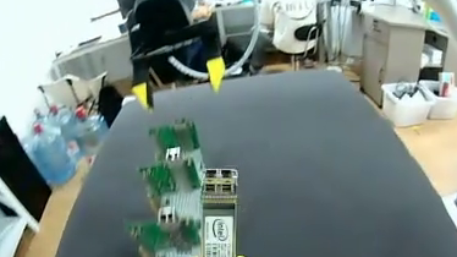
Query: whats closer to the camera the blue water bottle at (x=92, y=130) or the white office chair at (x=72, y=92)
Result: the blue water bottle
